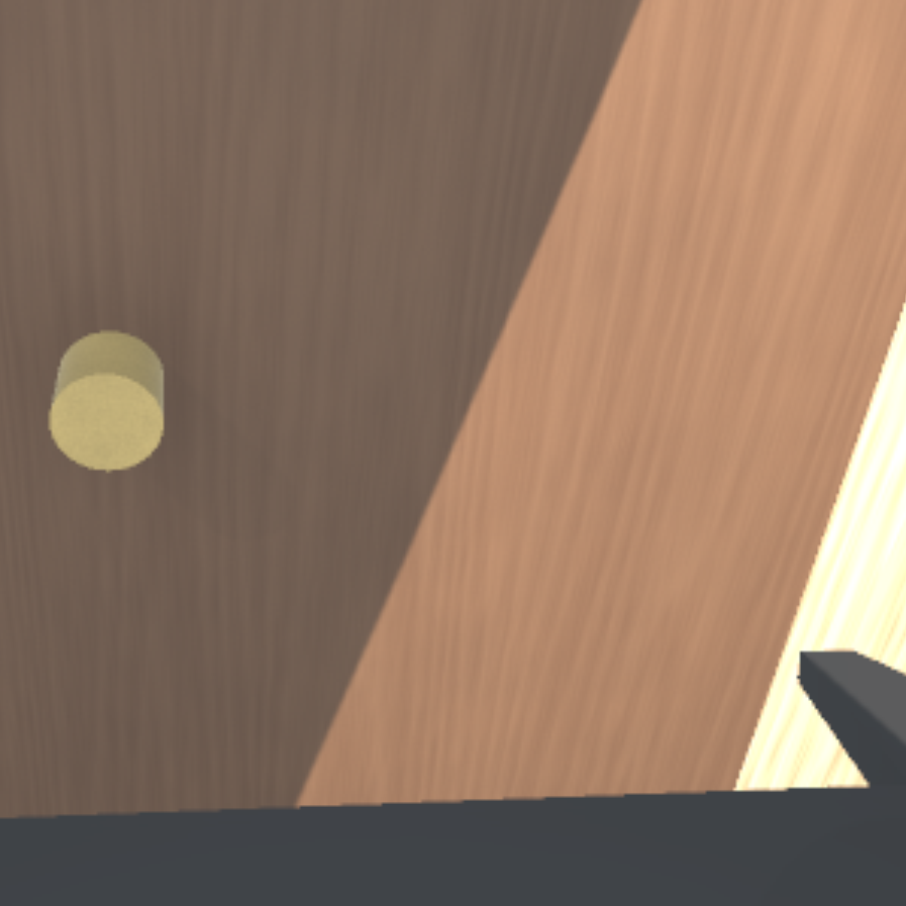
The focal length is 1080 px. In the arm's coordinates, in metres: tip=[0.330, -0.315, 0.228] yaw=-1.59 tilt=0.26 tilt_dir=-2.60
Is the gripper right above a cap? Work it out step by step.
Cap: pixel (107, 401)
Where the gripper would land: (285, 260)
Gap right in the picture ≈ -0.040 m
Gap up in the picture ≈ -0.019 m
Picture right, in the arm's axes = (cos(yaw), sin(yaw)) = (cos(-1.59), sin(-1.59)) = (-0.019, -1.000)
Picture up, in the arm's axes = (-sin(yaw), cos(yaw)) = (1.000, -0.019)
Move = gap right * picture right + gap up * picture up = -0.040 * (-0.019, -1.000) + (-0.019) * (1.000, -0.019) = (-0.018, 0.040) m
Target = tip + move = (0.330, -0.315) + (-0.018, 0.040) = (0.312, -0.275) m
Length of the move = sqrt((-0.018)^2 + 0.040^2) = 0.044 m
Lined up (within 0.02 m)? 0.044 >= 0.02, so no
